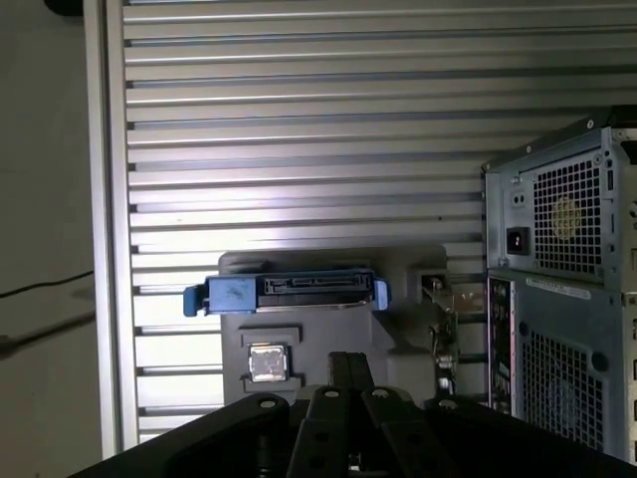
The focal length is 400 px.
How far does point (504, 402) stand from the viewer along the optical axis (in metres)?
0.340

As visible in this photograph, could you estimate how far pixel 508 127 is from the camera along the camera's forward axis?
377mm

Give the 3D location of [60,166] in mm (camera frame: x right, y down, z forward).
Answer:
(-777, -230, 1169)

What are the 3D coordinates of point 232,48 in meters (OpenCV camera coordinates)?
(-0.083, -0.188, 0.376)

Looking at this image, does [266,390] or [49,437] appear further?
[49,437]

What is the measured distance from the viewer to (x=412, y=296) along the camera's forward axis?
0.355m

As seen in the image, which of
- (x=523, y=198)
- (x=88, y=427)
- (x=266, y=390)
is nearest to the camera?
(x=523, y=198)

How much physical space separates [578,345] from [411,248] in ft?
0.532

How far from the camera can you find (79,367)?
1171 mm

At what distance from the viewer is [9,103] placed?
45.85 inches

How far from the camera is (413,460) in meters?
0.080

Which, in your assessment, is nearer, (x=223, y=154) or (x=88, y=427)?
(x=223, y=154)

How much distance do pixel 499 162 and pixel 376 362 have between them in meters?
0.213

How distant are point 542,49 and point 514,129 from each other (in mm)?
82

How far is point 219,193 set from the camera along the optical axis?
37.9 centimetres

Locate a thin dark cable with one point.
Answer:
(41, 285)

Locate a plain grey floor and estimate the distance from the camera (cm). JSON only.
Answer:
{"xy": [50, 150], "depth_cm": 116.7}

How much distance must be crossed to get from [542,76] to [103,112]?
427mm

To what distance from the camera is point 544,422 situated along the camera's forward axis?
0.284 meters
